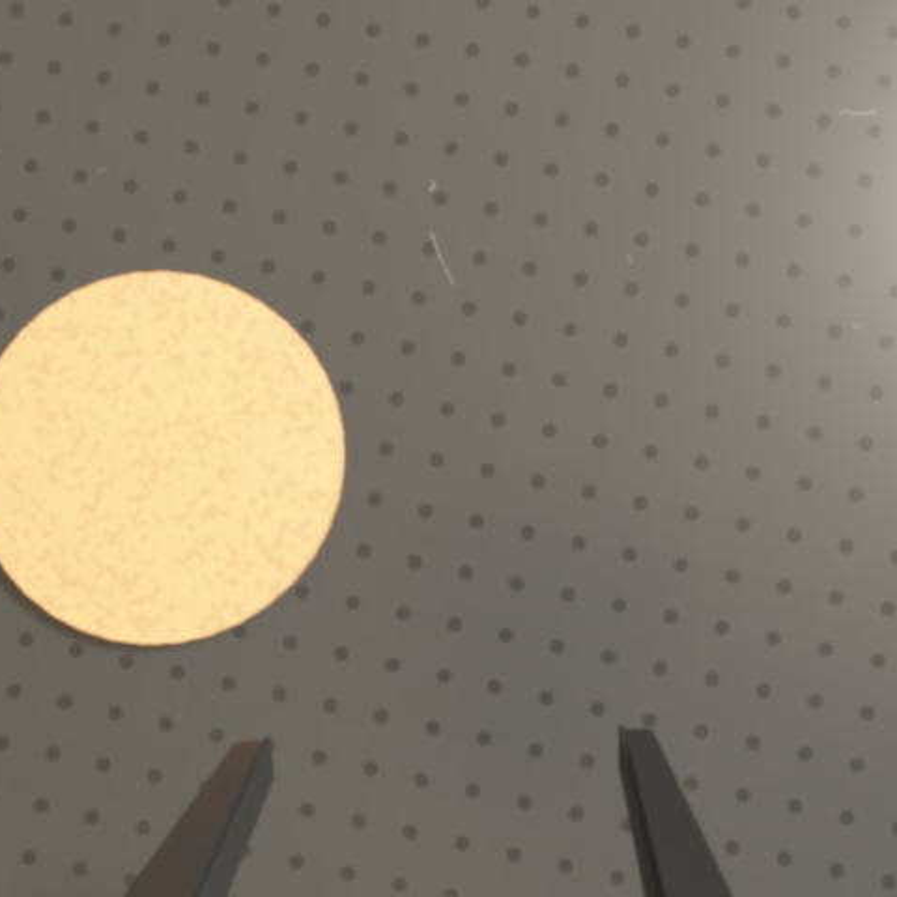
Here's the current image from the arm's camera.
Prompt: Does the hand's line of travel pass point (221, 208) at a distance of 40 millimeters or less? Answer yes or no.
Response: no

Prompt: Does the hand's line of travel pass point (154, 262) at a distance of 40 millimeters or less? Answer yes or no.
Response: no

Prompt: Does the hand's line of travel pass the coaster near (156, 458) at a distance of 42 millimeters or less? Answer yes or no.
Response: no

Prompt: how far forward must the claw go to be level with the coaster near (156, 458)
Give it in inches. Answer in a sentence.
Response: Looking down the gripper's axis, the fingertips are behind the coaster near (156, 458) by 4.3 inches.

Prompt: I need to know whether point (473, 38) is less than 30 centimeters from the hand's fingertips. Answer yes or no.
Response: yes

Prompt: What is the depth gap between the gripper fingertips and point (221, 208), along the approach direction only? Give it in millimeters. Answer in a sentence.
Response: Projected onto the approach axis, the distance from the fingertips to point (221, 208) comes to 130 millimeters.

